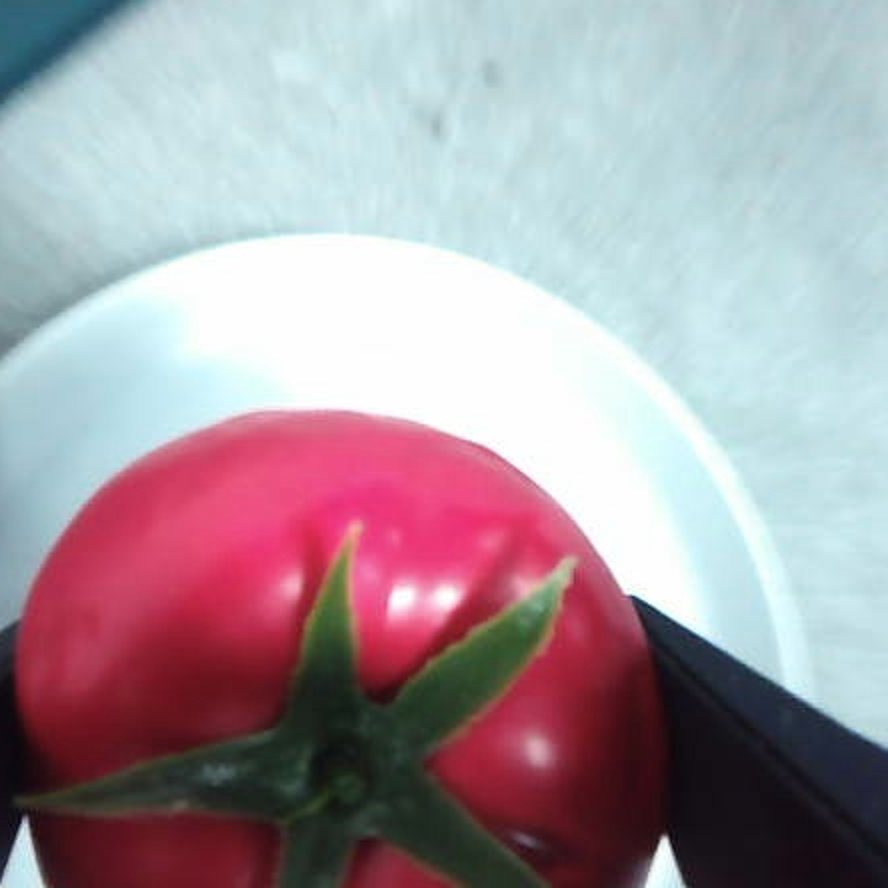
Only counting the approach direction, the plate @ [87, 407] is forward of the fingertip plane by 0.077 m.
The separation between the fingertips and the green star stem @ [341, 757] measures 0.029 m.
The Euclidean distance from the gripper fingertips to the tomato @ [341, 629] is 0.026 m.
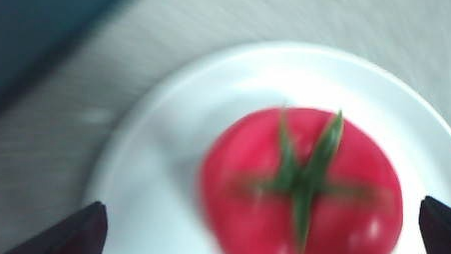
Only counting the approach direction, the tomato @ [303, 198] is forward of the fingertip plane by 0.036 m.
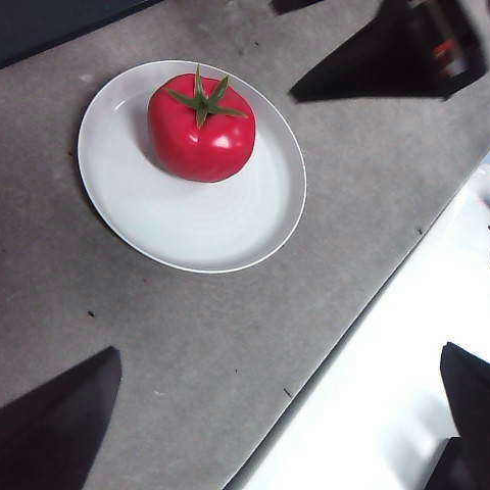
Only counting the approach direction, the plate @ [204, 226] is forward of the fingertip plane by 0.255 m.
